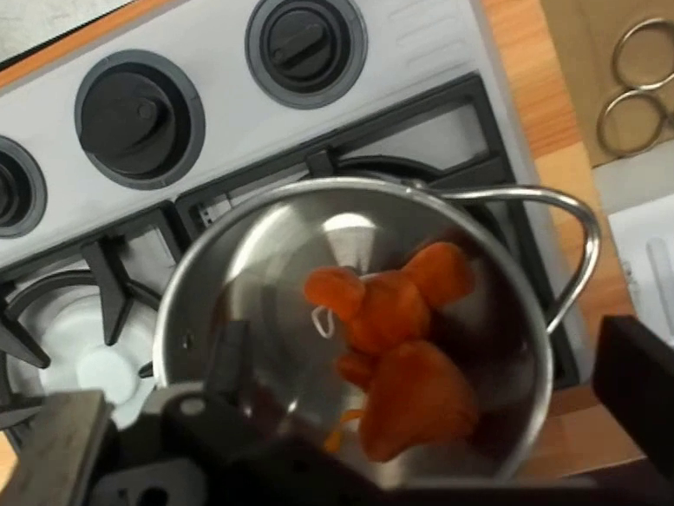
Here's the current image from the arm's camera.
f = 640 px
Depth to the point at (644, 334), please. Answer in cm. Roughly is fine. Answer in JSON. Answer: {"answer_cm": 15}
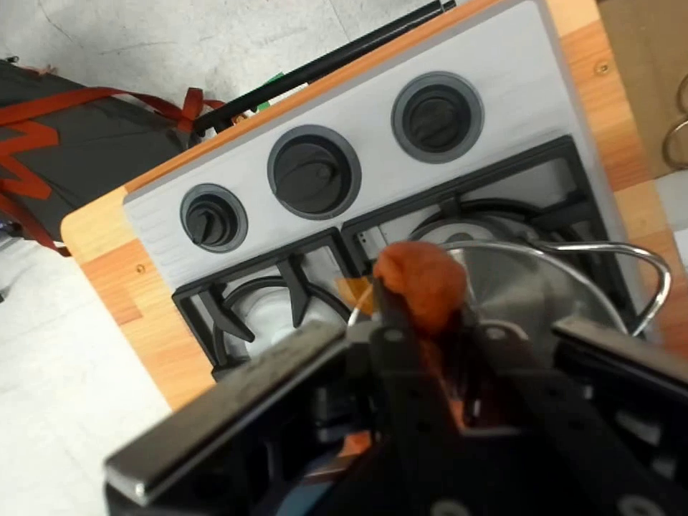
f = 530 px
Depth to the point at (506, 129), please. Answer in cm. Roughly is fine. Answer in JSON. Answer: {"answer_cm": 29}
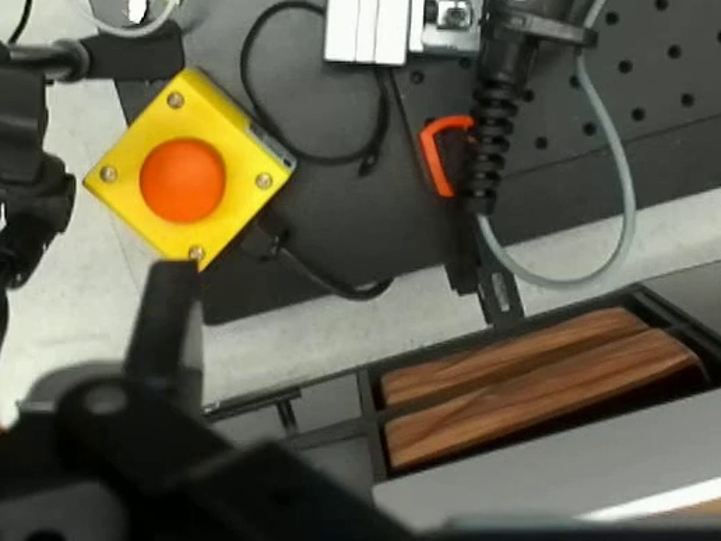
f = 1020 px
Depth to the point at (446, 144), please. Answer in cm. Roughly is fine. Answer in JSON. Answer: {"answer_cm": 56}
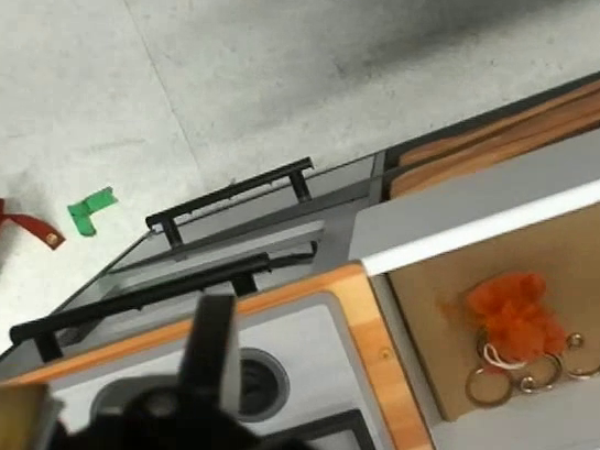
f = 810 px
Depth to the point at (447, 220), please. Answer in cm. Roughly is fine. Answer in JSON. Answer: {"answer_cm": 54}
